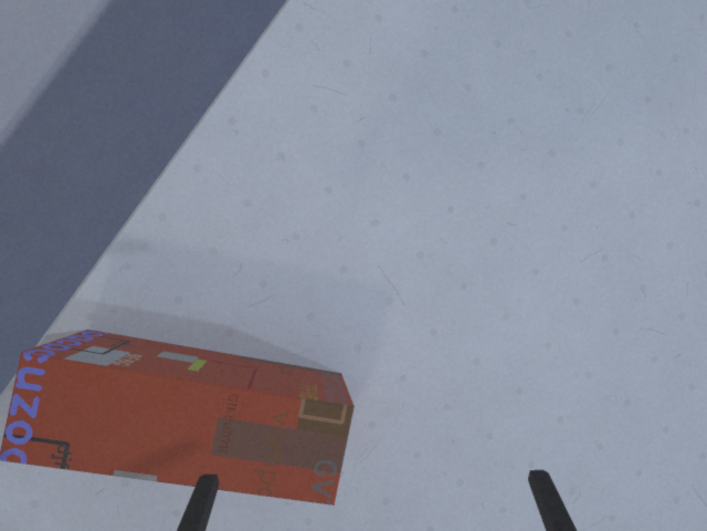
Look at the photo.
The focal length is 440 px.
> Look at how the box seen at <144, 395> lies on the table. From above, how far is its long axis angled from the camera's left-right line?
12°
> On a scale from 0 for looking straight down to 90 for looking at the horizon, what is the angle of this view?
7°
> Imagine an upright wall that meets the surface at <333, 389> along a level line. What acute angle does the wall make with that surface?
0°
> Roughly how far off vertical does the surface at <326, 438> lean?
90°
